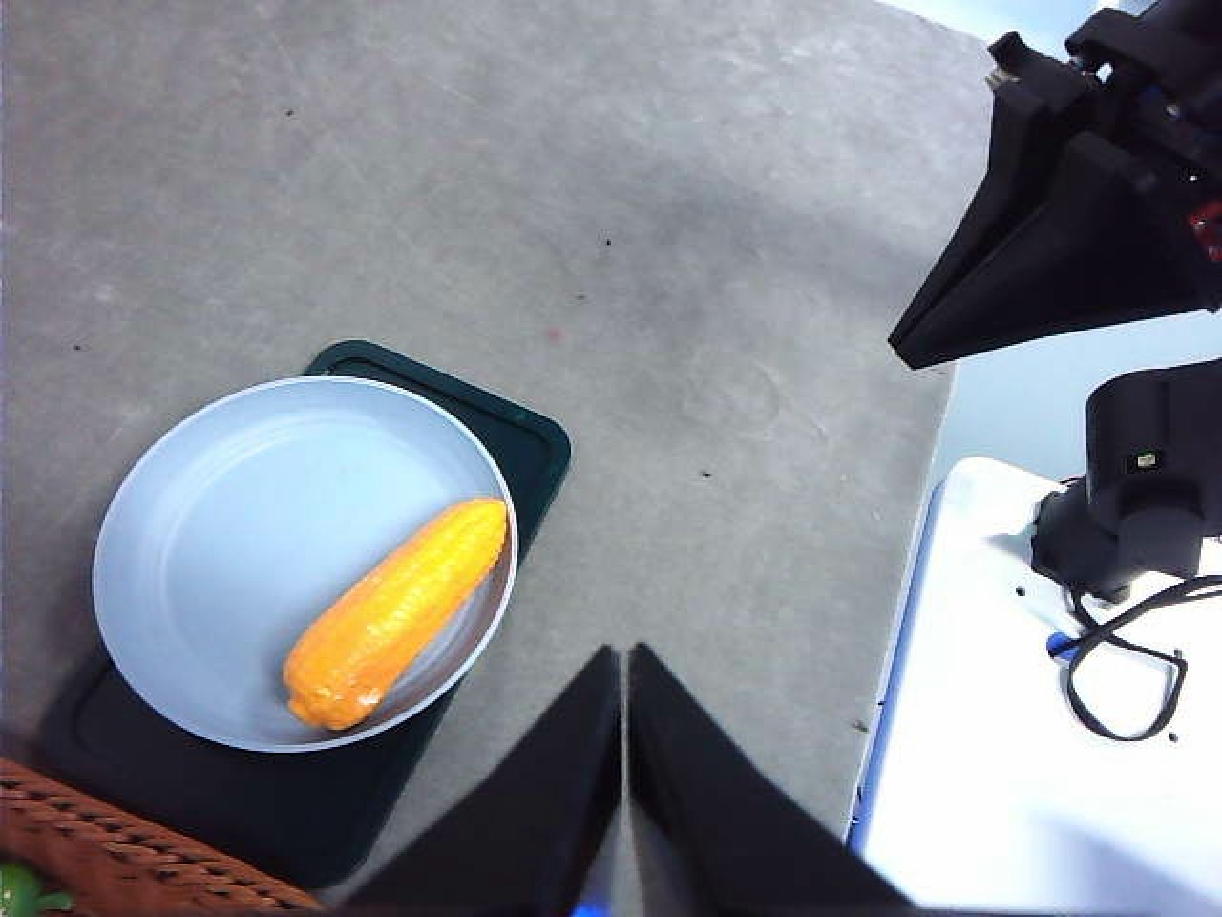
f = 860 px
- The basket at x=121, y=864: which way does the corn have to move to get there, right or left?
= left
- Relative to the corn at x=367, y=639, where is the green pepper at x=23, y=887 along the camera's left/right, up/down and forward/back axes? (in centimeters) Positive means right and down and forward.
= [-11.9, 8.7, -6.0]
- To put the basket at x=121, y=864 at the corn, which way in the frame must it move? Answer with up or down.
= up
- if the fingers only open to 11 centimeters, is the corn too wide for them?
= no
